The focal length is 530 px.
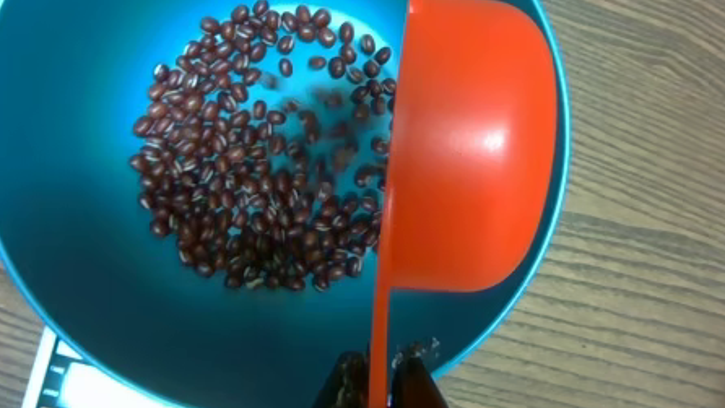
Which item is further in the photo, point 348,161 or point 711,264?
point 711,264

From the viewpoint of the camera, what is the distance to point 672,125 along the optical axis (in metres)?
0.269

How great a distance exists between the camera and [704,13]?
0.880 feet

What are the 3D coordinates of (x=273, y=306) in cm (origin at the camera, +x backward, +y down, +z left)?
(-19.9, 3.8, 3.2)

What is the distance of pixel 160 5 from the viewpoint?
185mm

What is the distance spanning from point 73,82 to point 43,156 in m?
0.027

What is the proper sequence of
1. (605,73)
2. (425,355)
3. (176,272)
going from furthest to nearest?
(605,73) → (176,272) → (425,355)

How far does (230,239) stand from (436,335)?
0.086 m

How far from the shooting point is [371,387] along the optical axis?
0.075 metres

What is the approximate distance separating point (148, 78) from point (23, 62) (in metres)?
0.048

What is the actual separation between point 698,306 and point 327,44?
237 mm

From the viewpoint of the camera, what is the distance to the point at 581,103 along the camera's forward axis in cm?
26.3

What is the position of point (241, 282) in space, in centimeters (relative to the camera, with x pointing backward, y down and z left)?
(-19.9, 2.9, 4.4)

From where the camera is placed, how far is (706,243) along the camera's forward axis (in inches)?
10.75

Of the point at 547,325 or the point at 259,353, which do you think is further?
the point at 547,325

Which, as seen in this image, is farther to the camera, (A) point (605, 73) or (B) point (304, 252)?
(A) point (605, 73)

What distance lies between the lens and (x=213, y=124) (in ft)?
0.657

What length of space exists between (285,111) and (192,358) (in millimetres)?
96

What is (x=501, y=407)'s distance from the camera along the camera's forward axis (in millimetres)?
265

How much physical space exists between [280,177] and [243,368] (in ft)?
0.236

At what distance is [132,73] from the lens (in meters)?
0.191

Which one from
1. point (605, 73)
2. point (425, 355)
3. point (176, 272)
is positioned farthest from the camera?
point (605, 73)

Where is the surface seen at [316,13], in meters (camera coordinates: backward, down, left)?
(-0.203, -0.074, 0.018)
